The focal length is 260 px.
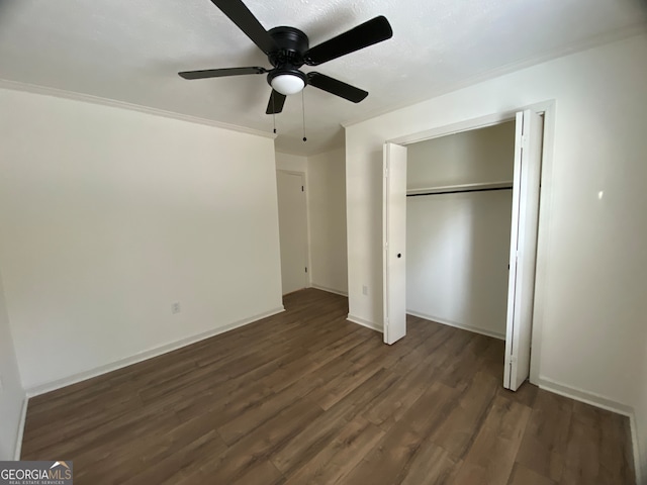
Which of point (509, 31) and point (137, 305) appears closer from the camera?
point (509, 31)

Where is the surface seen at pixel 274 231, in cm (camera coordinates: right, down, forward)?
(-70, -15, 366)

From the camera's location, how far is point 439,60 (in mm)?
1850

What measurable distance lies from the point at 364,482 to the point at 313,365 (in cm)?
111

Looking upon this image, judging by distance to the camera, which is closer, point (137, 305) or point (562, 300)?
point (562, 300)

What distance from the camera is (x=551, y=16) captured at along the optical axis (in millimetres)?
1450

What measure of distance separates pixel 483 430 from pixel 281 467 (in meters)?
1.29

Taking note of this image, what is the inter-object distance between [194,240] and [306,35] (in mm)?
2291

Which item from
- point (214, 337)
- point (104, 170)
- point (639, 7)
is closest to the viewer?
point (639, 7)

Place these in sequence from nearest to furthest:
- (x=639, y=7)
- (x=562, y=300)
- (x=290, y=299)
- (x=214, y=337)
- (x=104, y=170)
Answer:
(x=639, y=7), (x=562, y=300), (x=104, y=170), (x=214, y=337), (x=290, y=299)

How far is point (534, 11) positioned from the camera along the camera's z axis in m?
1.41

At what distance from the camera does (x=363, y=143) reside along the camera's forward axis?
3.02 meters

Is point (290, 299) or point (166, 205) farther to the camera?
point (290, 299)

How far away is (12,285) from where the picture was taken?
2.01 m

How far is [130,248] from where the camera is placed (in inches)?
98.8

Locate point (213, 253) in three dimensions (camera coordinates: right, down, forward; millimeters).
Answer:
(-1314, 127, 3082)

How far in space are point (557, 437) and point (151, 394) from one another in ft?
9.56

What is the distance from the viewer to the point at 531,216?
190cm

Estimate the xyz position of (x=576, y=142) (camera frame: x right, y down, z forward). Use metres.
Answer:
(1.76, -0.69, 1.79)

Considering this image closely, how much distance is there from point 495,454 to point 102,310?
3.22 metres

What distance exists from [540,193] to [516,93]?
0.80m

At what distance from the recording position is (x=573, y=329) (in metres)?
1.89

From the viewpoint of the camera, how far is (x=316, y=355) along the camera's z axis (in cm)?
259
